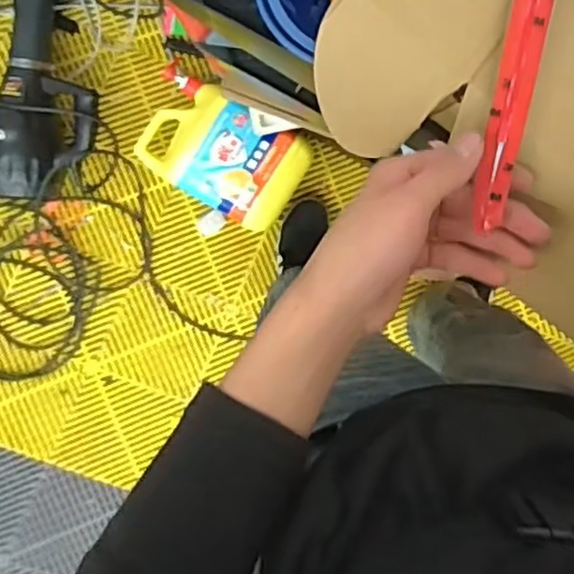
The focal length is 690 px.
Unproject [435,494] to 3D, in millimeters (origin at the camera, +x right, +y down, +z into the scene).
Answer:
(77, 101, 360)

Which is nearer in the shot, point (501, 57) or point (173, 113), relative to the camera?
point (501, 57)

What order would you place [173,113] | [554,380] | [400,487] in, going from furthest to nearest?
[173,113] > [554,380] > [400,487]

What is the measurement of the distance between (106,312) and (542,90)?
1103mm

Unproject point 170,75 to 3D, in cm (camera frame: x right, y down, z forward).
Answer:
(-20.8, -39.3, 126.3)

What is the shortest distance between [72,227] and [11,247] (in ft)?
0.365

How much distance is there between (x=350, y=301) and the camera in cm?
37.0

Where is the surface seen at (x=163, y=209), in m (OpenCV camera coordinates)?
(-0.225, -0.155, 1.349)

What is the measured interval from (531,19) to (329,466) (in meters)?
0.284

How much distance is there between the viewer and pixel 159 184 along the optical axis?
4.399 feet

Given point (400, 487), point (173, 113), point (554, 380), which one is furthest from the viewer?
point (173, 113)

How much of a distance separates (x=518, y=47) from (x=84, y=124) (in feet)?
3.160

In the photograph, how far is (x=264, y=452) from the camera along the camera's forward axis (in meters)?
0.402

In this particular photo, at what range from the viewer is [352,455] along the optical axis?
1.316 feet

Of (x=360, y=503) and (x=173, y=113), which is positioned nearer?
(x=360, y=503)

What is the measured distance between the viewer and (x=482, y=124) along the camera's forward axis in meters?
0.397

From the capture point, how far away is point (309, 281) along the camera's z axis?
1.225 ft

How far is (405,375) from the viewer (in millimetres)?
537

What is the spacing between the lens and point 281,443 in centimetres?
41.1

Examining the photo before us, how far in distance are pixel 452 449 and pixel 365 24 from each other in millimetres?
241

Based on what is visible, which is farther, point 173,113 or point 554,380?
point 173,113

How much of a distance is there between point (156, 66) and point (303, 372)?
3.456ft

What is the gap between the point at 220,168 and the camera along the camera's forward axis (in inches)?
47.38
